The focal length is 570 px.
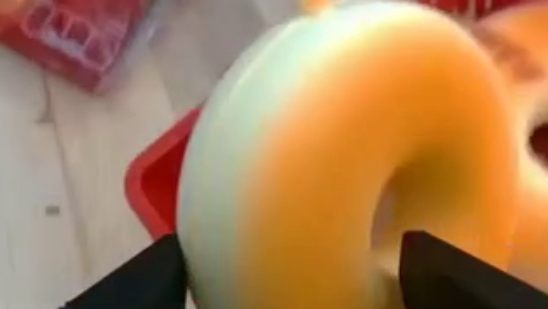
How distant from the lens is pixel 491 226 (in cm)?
10.9

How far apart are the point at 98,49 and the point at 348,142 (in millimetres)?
148

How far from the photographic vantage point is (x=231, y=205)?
7.9 centimetres

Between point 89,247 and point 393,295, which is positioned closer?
point 393,295

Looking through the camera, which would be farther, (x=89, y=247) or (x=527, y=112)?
(x=89, y=247)

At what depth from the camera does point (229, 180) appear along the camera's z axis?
79mm

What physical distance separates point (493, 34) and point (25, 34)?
165mm

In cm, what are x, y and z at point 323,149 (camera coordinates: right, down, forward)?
(0.7, -0.1, 8.0)

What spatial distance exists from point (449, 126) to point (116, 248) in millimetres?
135

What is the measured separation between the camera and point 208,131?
8.3 cm

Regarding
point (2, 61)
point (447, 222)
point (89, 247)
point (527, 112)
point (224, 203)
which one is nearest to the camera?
point (224, 203)

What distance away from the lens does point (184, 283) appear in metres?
0.096

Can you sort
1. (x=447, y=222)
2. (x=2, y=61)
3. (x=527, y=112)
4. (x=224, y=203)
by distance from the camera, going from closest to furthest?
1. (x=224, y=203)
2. (x=447, y=222)
3. (x=527, y=112)
4. (x=2, y=61)

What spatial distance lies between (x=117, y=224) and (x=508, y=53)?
135 mm

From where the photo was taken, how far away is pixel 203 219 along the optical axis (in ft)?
0.268

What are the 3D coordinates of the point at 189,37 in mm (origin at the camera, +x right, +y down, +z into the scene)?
(-32, -44, 212)

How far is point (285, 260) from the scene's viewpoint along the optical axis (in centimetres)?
8.2

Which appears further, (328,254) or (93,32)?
(93,32)

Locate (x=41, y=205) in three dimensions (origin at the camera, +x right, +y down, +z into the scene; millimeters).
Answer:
(-86, 19, 205)

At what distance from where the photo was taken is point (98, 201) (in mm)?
201

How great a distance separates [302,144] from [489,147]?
42 millimetres

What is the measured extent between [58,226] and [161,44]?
0.253ft

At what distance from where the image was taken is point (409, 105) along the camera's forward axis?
0.288 ft
